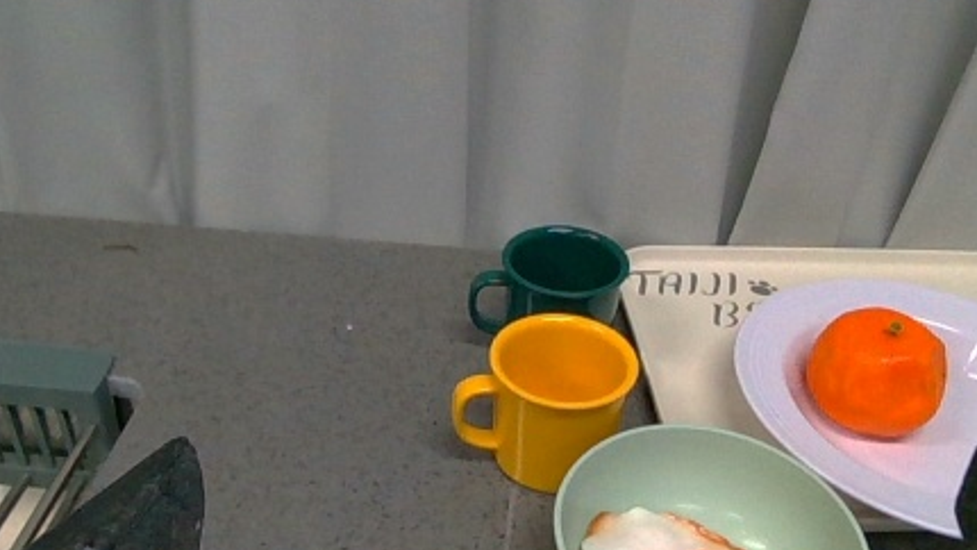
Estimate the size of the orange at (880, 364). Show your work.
Physical size ≈ 7.1 cm
Edges: (852, 431), (902, 314)
Size in pixels = √((902 − 852)² + (431 − 314)²) = 127 px
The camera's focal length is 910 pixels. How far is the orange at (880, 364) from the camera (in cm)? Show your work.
Distance from the camera = focal length × physical size ÷ size in pixels = 910 × 7.1 ÷ 127 = 50.9 cm
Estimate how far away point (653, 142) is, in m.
0.63
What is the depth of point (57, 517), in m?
0.49
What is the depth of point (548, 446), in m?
0.46
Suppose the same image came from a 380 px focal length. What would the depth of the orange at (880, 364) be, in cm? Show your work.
Distance from the camera = focal length × physical size ÷ size in pixels = 380 × 7.1 ÷ 127 = 21.2 cm
